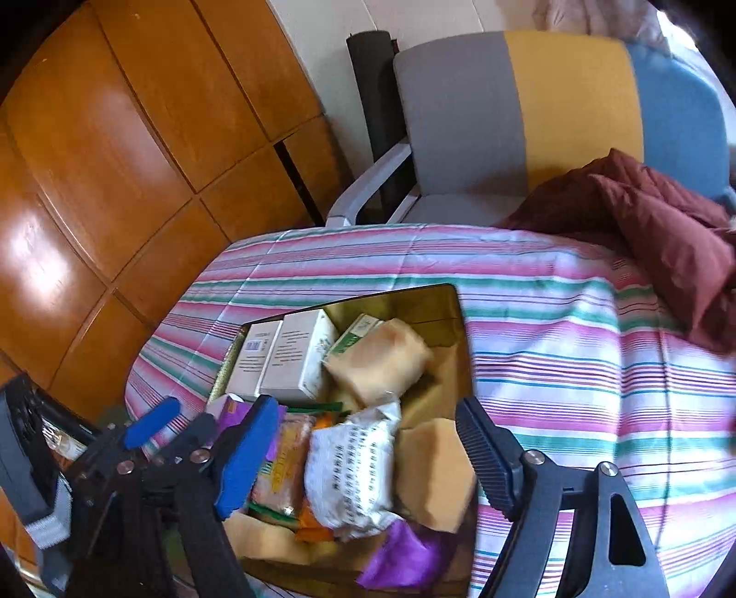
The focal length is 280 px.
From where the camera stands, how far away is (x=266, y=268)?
1.869 ft

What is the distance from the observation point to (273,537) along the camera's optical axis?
190 millimetres

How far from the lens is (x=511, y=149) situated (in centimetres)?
59.6

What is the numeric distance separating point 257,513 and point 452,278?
369 mm

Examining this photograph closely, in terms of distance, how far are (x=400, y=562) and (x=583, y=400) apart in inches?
8.46

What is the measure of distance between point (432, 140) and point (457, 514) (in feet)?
2.92

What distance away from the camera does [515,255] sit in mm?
344

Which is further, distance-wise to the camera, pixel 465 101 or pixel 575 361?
pixel 465 101

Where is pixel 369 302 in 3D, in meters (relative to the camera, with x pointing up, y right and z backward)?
(0.018, 0.004, -0.296)

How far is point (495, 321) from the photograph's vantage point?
0.30 meters

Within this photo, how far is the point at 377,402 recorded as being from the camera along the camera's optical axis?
0.24m

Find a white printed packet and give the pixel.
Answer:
[354, 468]

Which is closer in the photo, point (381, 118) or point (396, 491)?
point (396, 491)

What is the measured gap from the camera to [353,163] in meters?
1.19

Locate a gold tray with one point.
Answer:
(441, 299)

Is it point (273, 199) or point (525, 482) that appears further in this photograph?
point (273, 199)

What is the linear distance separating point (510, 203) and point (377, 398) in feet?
2.48

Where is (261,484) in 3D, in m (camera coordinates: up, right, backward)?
(-0.165, -0.103, -0.236)

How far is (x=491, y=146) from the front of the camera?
626 mm

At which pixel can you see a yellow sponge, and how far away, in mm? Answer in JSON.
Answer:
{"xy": [380, 363], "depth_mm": 251}
